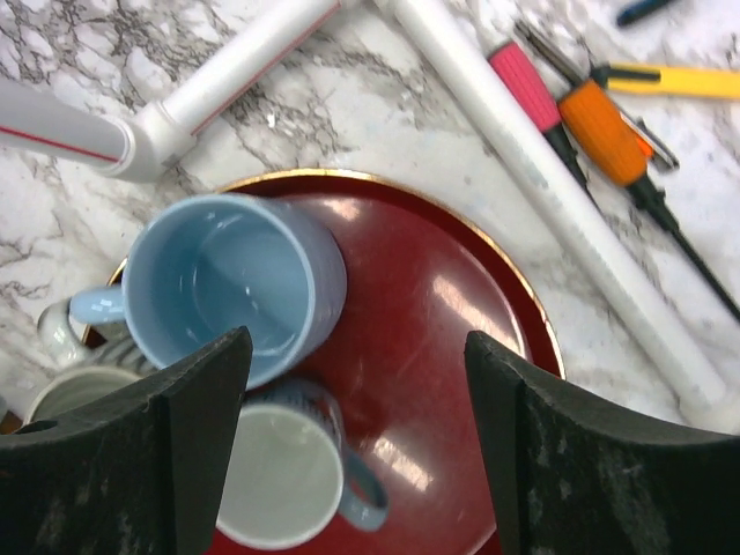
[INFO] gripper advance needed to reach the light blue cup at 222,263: 11.3 centimeters.
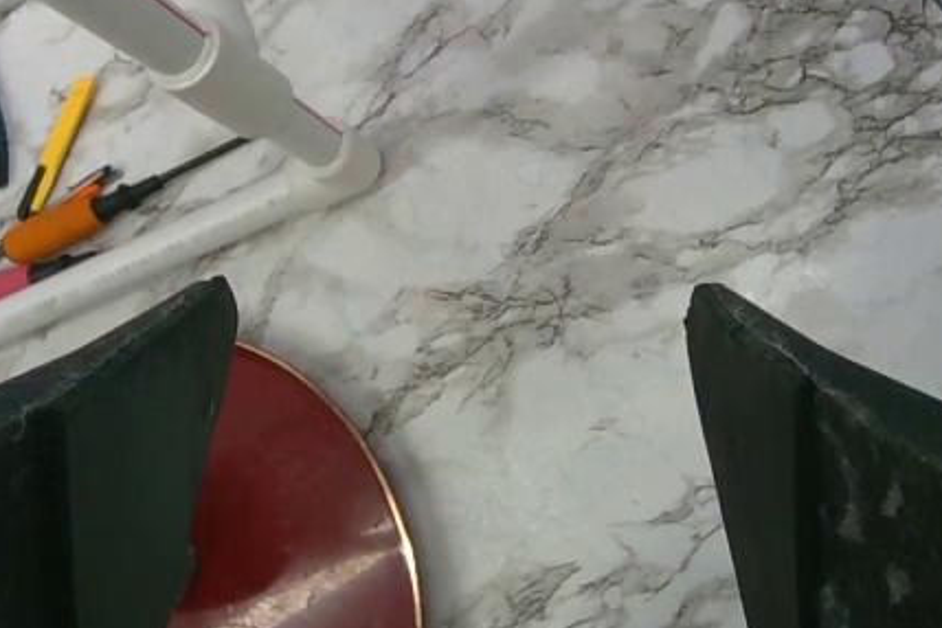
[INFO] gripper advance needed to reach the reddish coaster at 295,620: 3.5 centimeters.
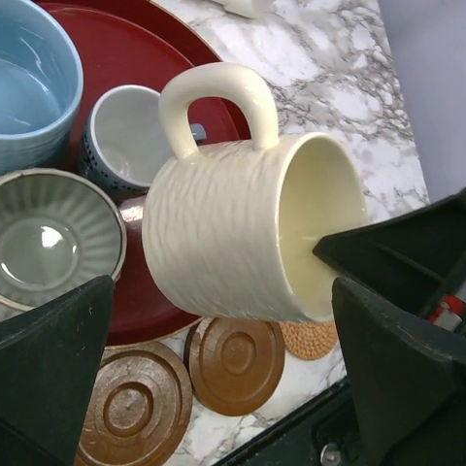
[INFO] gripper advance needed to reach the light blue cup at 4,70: 19.0 centimeters.
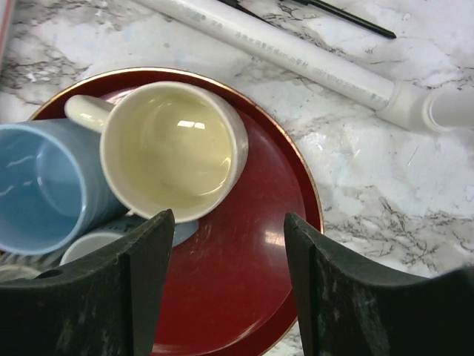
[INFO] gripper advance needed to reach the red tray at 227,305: 1.2 centimeters.
